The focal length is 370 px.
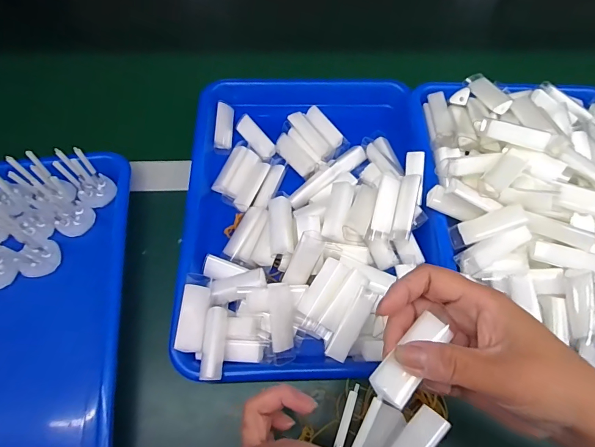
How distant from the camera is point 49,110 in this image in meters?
0.916

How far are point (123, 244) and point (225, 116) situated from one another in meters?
0.189

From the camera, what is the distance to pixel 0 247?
365mm

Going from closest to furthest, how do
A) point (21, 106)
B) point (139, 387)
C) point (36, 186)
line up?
point (139, 387) → point (36, 186) → point (21, 106)

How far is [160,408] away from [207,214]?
0.184 m

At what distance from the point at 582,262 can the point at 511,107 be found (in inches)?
7.15

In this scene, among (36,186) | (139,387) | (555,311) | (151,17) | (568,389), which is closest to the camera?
(568,389)

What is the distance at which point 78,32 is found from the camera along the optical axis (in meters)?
0.886

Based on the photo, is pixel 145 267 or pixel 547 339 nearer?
pixel 547 339

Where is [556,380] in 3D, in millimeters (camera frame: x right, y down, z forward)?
(127, 77, 175)

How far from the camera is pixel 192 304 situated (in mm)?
318

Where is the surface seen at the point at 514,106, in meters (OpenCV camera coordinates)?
(0.230, -0.124, 0.392)

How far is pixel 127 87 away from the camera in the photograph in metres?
1.042

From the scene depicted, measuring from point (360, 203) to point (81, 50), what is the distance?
0.900 m

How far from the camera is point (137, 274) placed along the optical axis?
1.173 feet

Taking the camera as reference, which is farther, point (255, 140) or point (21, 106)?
point (21, 106)

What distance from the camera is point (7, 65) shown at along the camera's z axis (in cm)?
79.0

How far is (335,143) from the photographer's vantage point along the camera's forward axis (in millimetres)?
420

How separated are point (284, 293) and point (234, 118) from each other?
238mm

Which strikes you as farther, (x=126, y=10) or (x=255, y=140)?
(x=126, y=10)

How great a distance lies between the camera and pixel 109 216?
37.8 centimetres

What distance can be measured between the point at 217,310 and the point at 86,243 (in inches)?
6.56

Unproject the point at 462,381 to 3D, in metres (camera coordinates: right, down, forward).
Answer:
(0.084, 0.081, 0.184)
